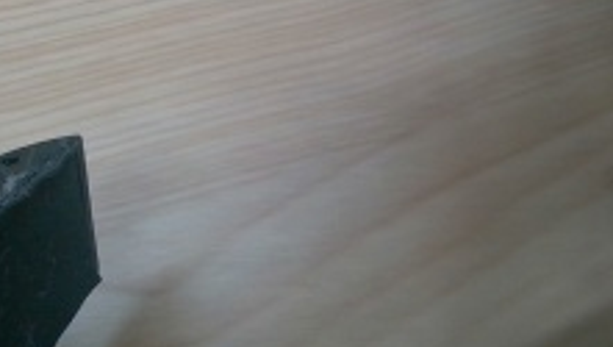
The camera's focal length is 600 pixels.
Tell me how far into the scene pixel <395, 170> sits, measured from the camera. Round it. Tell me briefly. The estimated depth of pixel <395, 170> from the camera is 12 cm.
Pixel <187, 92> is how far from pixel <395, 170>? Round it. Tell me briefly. From pixel <395, 170> to pixel <187, 92> it is 5 cm.
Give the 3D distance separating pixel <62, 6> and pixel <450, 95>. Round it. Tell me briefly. A string stretched from pixel <62, 6> to pixel <450, 95> would measure 9 cm.
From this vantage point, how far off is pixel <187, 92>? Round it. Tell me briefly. Looking through the camera, pixel <187, 92> is about 13 cm away.
